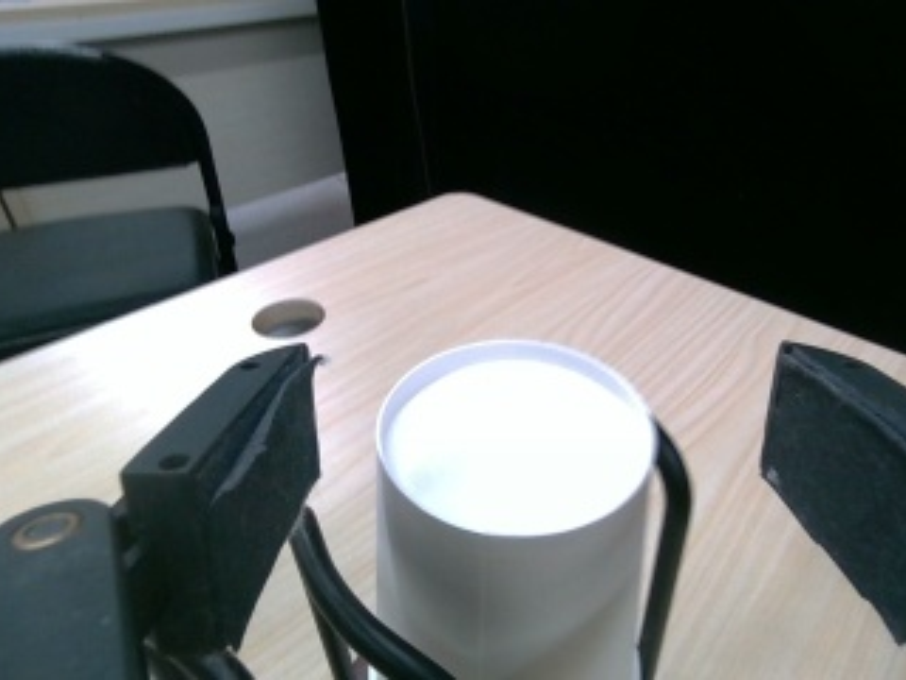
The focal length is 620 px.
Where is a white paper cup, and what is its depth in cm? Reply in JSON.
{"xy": [516, 434], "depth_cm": 13.1}
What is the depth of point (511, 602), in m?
0.111
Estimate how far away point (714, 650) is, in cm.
23.7
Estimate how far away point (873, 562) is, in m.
0.075
